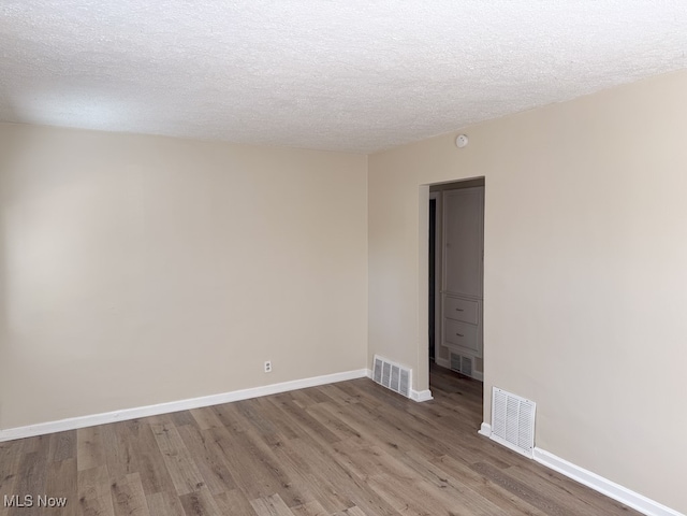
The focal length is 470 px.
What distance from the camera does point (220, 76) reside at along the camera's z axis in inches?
99.7

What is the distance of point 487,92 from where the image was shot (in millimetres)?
2857

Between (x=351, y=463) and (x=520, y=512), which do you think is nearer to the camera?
(x=520, y=512)

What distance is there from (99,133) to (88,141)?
11cm

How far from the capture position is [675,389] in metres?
2.52

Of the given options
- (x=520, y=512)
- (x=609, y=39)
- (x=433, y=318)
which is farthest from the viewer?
(x=433, y=318)

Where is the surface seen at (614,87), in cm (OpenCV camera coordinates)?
(159, -100, 274)

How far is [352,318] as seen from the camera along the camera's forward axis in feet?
16.8

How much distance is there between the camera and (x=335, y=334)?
5012 mm

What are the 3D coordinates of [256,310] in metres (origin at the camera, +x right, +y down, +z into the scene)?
(-0.85, 0.51, 4.55)

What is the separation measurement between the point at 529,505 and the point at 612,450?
2.01 feet

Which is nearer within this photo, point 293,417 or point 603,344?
point 603,344

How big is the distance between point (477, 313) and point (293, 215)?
2244 millimetres

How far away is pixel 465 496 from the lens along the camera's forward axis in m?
2.86

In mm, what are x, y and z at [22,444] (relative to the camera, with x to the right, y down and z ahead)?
(-2443, 1415, 3547)

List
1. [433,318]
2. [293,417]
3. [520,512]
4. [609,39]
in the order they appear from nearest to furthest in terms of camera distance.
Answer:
[609,39], [520,512], [293,417], [433,318]

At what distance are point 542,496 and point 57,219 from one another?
13.1ft

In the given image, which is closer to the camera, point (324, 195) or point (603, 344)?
point (603, 344)

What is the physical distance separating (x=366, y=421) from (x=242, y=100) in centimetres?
274

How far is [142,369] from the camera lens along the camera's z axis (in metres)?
4.07

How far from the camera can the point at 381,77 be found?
2559 millimetres

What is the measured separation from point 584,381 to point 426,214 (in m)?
2.04

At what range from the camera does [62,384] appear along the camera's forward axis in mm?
3789
